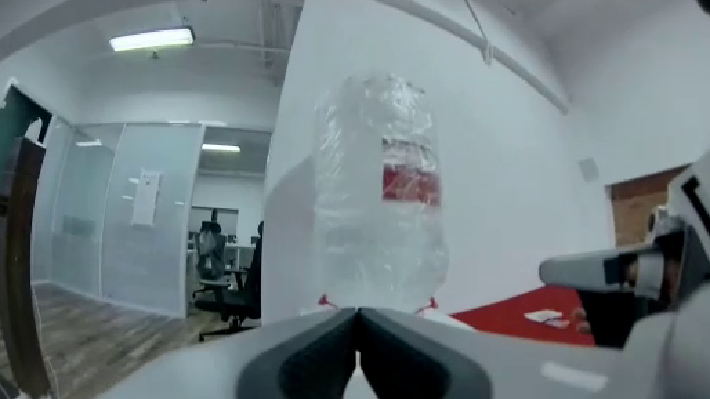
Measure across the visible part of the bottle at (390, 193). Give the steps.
Actual size ≈ 21.0 cm
Opposite edges: (315, 193), (439, 193)
Size in pixels = 439 - 315 = 124 px
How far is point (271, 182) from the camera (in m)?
0.516
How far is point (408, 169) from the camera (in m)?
0.308
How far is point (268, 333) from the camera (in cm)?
7.4
